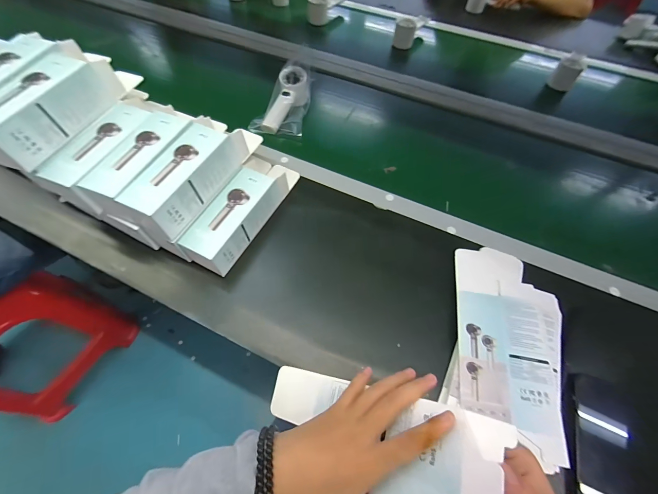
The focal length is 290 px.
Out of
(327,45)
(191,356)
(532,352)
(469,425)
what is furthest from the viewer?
(191,356)

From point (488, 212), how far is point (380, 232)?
122.3 centimetres

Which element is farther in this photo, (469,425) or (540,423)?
(540,423)

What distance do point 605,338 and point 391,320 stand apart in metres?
0.341

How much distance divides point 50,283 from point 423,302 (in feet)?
3.642

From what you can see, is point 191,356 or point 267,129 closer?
point 267,129

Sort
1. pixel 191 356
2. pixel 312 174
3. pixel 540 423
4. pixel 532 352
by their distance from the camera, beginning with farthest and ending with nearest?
pixel 191 356, pixel 312 174, pixel 532 352, pixel 540 423

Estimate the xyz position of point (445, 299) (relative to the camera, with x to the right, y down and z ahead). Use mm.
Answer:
(170, 76, 421)

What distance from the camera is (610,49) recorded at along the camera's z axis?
0.956 m

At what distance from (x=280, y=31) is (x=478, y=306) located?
3.619 ft

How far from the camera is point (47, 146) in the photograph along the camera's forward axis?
380 millimetres

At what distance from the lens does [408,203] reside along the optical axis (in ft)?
1.686

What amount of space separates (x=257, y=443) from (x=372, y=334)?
9.75 inches

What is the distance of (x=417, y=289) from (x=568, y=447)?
24.0 cm

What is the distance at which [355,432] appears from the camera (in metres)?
0.238

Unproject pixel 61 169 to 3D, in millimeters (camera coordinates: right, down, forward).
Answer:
(-352, -102, 379)

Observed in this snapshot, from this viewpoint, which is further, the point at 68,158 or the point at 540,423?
the point at 68,158

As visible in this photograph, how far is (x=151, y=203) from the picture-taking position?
35.8cm

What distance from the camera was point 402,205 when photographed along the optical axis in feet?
1.676

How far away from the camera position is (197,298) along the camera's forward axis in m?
0.478

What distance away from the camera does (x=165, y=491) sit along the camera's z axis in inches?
9.29

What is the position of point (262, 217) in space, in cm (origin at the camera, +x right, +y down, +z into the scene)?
(-10.9, -4.8, 47.4)

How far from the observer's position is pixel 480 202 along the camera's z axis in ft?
4.806
